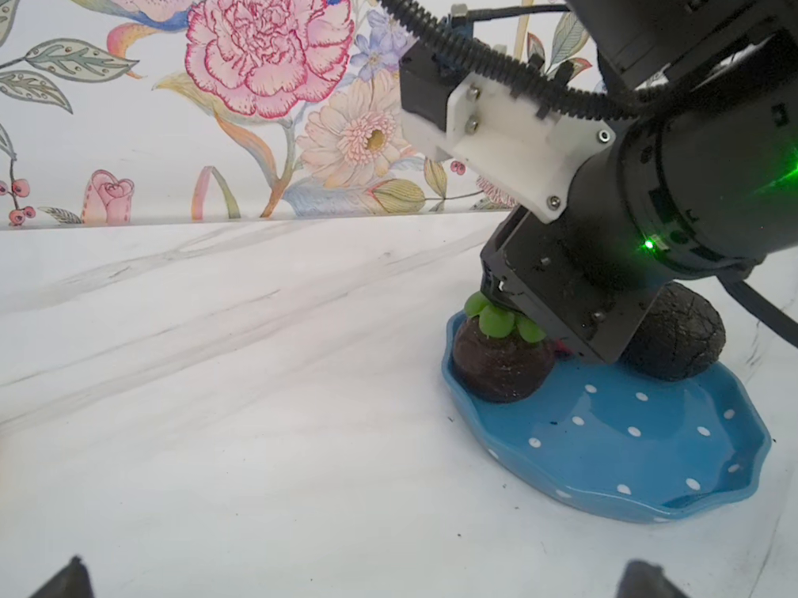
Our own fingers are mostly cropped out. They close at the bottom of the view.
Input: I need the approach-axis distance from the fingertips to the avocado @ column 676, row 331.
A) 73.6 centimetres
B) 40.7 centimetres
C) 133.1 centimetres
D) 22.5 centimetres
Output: D
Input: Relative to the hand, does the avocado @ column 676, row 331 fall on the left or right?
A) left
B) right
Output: B
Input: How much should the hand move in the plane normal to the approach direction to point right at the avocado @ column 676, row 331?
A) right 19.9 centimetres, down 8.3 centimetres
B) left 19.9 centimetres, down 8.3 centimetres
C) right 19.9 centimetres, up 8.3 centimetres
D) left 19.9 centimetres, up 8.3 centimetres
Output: A
